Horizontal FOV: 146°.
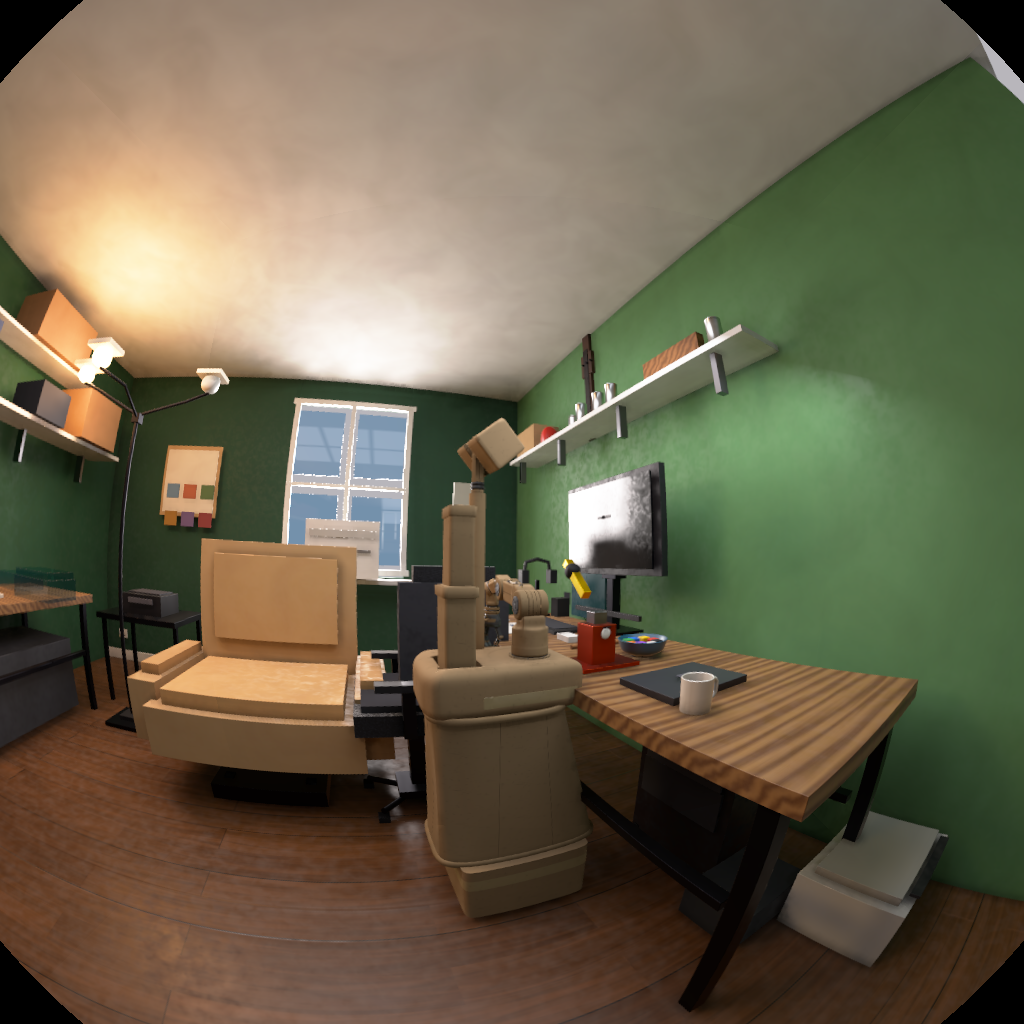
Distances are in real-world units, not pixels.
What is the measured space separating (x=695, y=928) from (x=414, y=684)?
1170 mm

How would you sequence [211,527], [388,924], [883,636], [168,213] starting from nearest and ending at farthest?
[388,924] < [883,636] < [168,213] < [211,527]

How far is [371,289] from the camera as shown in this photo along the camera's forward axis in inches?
85.54

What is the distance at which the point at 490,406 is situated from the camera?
4.021 meters

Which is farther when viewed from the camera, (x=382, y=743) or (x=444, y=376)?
(x=444, y=376)

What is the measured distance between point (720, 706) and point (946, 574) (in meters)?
0.844

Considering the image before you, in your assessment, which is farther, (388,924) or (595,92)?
(595,92)

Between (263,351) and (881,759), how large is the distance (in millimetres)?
4267

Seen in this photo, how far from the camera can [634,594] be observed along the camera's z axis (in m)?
2.195

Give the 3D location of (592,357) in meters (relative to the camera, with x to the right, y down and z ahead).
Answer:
(0.577, -1.107, 2.702)

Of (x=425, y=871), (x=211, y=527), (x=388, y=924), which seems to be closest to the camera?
(x=388, y=924)

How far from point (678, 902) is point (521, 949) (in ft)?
1.691

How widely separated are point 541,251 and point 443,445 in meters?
2.225

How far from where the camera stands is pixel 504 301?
2384mm

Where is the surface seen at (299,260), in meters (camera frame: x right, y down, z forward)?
(-1.231, -1.457, 1.787)

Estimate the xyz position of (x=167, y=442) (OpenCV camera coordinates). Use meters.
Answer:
(-3.279, -0.661, 2.805)

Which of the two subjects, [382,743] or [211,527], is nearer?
[382,743]

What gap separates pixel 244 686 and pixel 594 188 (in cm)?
268.5

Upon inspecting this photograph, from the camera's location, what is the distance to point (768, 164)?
1.032 meters

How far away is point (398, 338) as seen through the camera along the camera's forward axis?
2808 millimetres

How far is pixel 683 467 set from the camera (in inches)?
73.94

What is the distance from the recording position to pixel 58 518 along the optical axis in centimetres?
170.6

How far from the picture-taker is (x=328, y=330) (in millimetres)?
2593
